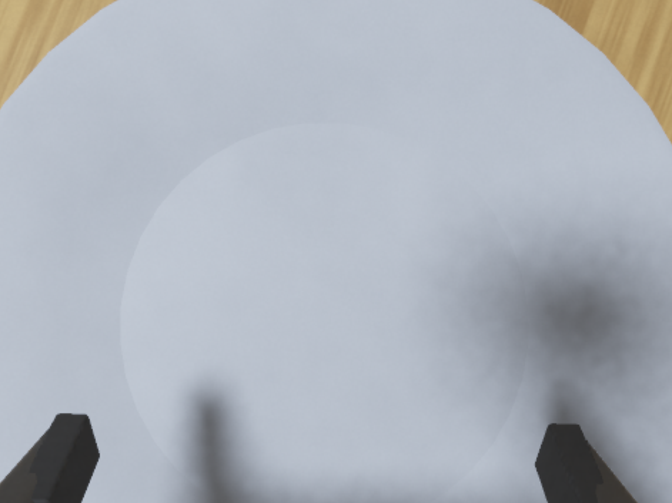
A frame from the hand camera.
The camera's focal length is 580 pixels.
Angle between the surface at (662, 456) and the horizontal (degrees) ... 26
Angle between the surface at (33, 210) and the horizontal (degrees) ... 26
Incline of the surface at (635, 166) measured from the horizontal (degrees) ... 26
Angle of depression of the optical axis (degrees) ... 88
